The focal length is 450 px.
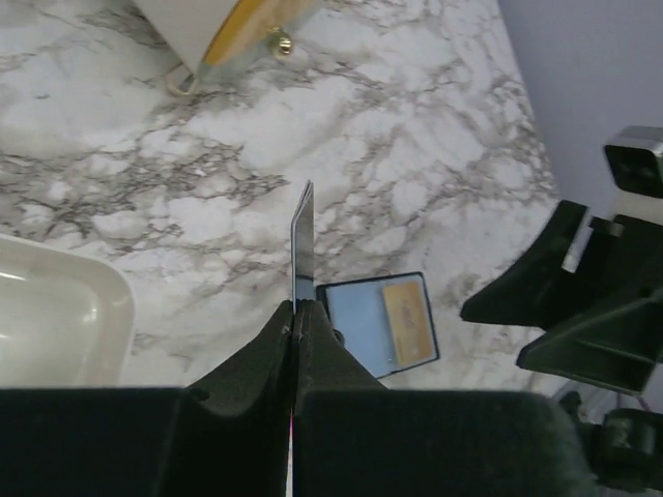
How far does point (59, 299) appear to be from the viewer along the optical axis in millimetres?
306

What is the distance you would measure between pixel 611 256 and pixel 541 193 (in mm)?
479

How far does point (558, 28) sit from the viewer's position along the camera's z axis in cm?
76.6

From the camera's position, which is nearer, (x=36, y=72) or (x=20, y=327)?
(x=20, y=327)

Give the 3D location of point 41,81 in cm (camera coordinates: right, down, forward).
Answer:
(-21.7, -12.5, 32.9)

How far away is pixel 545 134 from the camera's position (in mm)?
821

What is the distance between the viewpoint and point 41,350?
0.295 metres

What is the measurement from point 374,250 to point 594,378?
0.263 m

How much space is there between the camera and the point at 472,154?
0.654 meters

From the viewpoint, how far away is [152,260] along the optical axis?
1.155 feet

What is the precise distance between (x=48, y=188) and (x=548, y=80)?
2.618ft

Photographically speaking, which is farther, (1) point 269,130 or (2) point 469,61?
(2) point 469,61

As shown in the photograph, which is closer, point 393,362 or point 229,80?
point 229,80

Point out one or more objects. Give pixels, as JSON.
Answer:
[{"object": "dark card", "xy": [301, 240]}]

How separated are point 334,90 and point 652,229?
0.342 metres

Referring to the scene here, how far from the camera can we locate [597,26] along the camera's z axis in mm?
725

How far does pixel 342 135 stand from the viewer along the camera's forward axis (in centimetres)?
50.4

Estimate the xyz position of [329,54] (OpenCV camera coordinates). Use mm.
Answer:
(-2, -224, 519)
